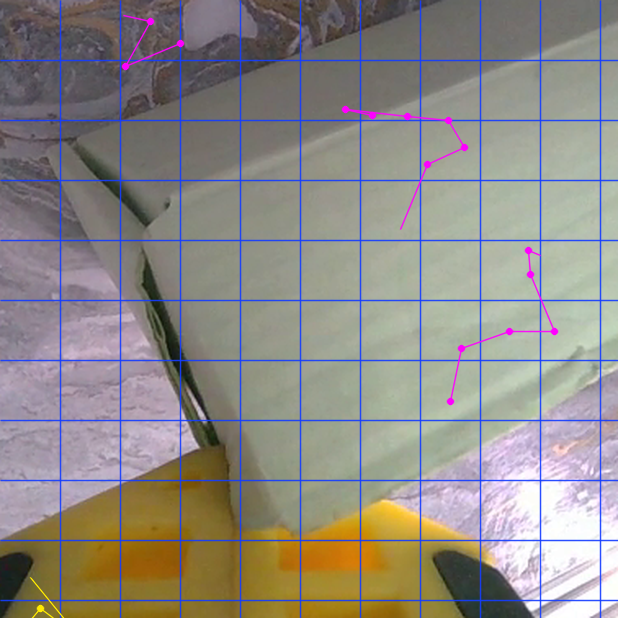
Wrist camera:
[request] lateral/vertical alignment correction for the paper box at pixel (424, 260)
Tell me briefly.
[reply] Just 2.2 centimeters to the right and 3.8 centimeters up.
